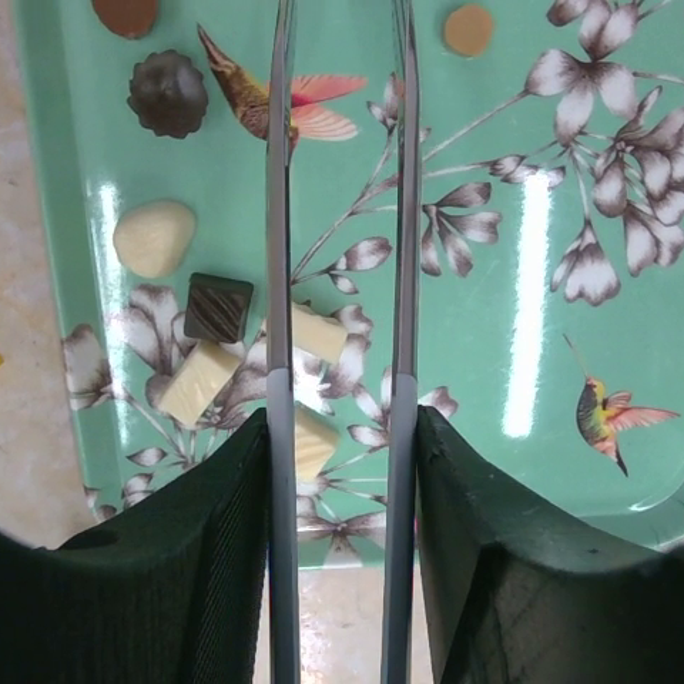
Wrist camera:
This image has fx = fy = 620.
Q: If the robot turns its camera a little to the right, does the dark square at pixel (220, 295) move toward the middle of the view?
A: no
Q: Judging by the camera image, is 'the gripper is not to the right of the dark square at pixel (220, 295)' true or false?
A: false
